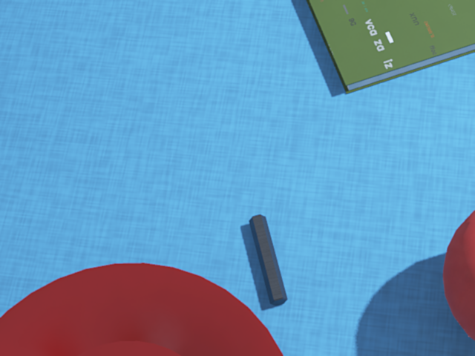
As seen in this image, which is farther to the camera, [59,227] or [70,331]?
[59,227]

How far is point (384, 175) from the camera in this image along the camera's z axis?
2.078 feet

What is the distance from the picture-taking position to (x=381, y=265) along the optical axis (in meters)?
0.609

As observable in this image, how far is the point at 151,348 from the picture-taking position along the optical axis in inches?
23.52

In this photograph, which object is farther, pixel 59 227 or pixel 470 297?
pixel 59 227

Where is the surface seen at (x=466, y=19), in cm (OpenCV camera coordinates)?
(12.8, -8.8, 66.3)

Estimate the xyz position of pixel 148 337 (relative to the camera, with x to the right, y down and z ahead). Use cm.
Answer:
(-4.5, 8.1, 59.9)

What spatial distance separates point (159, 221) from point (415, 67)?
0.166 meters

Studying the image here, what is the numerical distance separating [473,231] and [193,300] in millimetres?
145

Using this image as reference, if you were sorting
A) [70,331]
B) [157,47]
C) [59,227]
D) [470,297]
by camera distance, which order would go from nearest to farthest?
[470,297] < [70,331] < [59,227] < [157,47]

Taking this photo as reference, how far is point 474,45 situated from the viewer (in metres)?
0.660

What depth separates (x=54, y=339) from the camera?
0.599 metres

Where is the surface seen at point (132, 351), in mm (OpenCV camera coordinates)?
(-53, 88, 597)

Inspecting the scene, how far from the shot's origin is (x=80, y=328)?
60.1cm

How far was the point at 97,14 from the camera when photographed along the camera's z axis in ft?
2.314

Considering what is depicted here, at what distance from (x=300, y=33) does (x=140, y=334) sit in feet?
0.660

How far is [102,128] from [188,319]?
133mm

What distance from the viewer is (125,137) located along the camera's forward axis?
0.663 metres

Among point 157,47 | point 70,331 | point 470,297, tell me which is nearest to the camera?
point 470,297

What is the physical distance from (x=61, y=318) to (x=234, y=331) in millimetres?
89

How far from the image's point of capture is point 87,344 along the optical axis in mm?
601

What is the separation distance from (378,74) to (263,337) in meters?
0.166

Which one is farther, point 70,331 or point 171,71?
point 171,71
